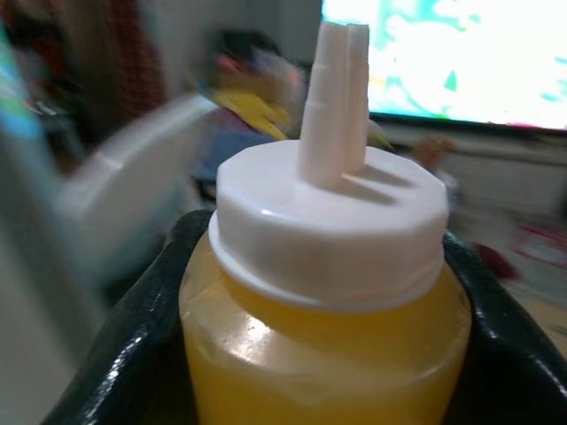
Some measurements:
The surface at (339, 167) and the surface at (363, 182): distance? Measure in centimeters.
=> 0.5 cm.
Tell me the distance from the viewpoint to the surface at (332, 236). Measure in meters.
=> 0.054 m.
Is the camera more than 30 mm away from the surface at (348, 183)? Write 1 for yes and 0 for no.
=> 1
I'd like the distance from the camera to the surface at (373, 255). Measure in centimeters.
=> 5.6 cm.
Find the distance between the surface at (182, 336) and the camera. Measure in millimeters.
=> 57 mm.
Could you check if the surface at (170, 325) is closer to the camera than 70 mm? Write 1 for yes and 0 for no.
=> 1
